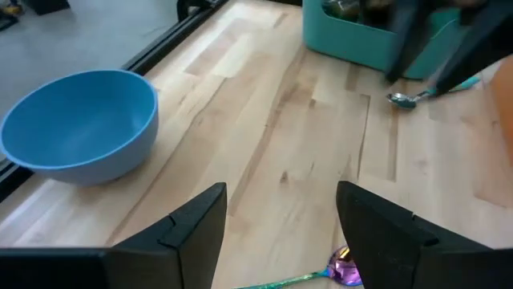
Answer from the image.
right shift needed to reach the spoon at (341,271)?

yes

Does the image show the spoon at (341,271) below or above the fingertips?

below

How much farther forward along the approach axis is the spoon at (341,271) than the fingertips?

89 mm

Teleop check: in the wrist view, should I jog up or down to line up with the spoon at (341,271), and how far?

down 134 mm

